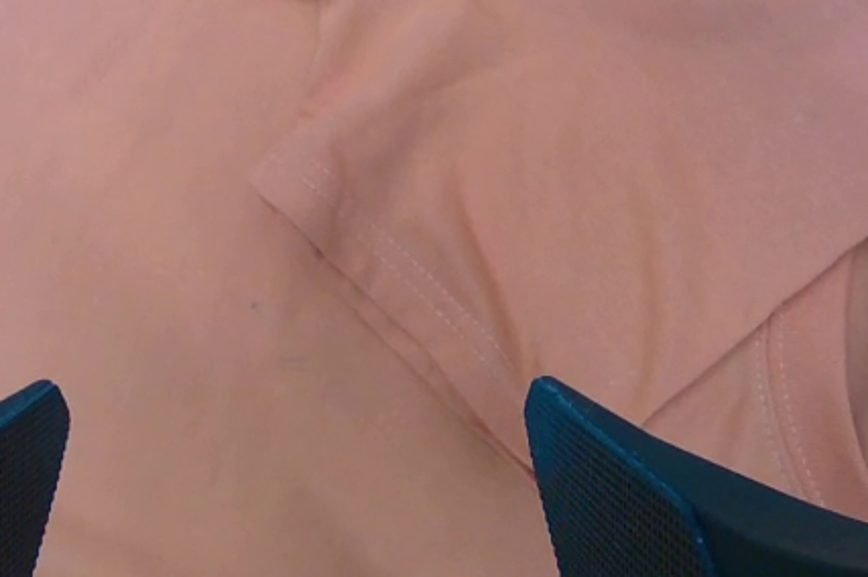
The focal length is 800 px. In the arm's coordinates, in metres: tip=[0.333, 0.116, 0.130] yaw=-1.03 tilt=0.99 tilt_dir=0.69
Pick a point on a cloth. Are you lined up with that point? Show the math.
Cloth: at (586, 96)
Spot straight below the gripper: (382, 386)
Error right in the image ≈ 0.068 m
Error up in the image ≈ 0.091 m
Image right, in the arm's axes = (cos(yaw), sin(yaw)) = (cos(-1.03), sin(-1.03)) = (0.515, -0.857)
Image up, in the arm's axes = (-sin(yaw), cos(yaw)) = (0.857, 0.515)
Move = error right × image right + error up × image up = 0.068 × (0.515, -0.857) + 0.091 × (0.857, 0.515) = (0.113, -0.011) m
New position = tip + move = (0.333, 0.116) + (0.113, -0.011) = (0.446, 0.105) m
Distance to move = √(0.113² + (-0.011)²) = 0.114 m
Lined up (within 0.02 m)? 0.114 ≥ 0.02, so no
